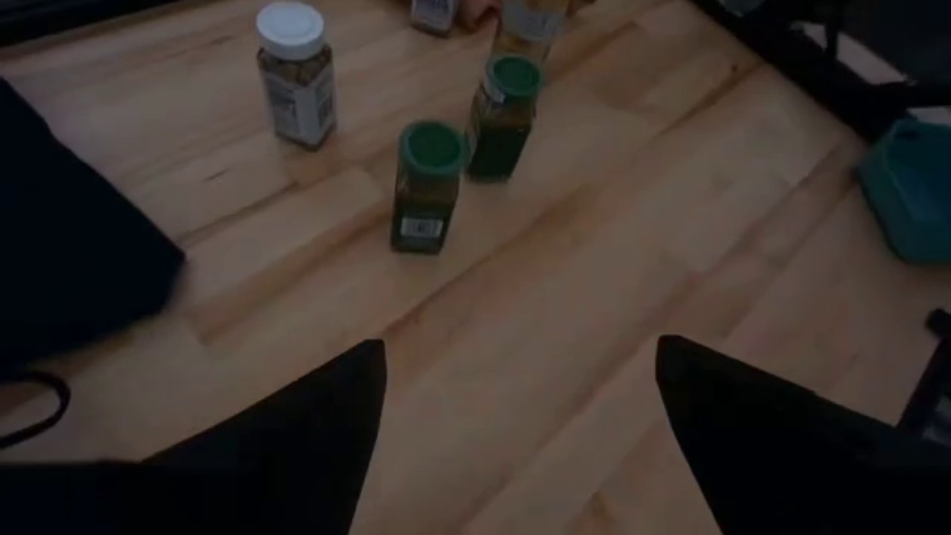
Q1. The teal bin seen at (907, 165) is fixed. To meet it, should the green-lidded jar seen at (431, 141) go farther from the camera or closer to the camera? Choose one of those two.
(A) closer
(B) farther
A1. (B) farther

Q2. The teal bin seen at (907, 165) doesn't move. Which direction in the frame, up or down, does the spice jar seen at (294, 54) have to travel to reach it?
(A) up
(B) down
A2. (B) down

Q3. Direction check: does moving the spice jar seen at (294, 54) to the teal bin seen at (907, 165) mean going left or right in the image?
(A) right
(B) left
A3. (A) right

Q4. Tell me whether the green-lidded jar seen at (431, 141) needs to go down or up in the image to reach the spice jar seen at (294, 54).
(A) up
(B) down
A4. (A) up

Q5. Which side is the teal bin seen at (907, 165) on compared to the green-lidded jar seen at (431, 141) in the image, right or left?
(A) left
(B) right
A5. (B) right

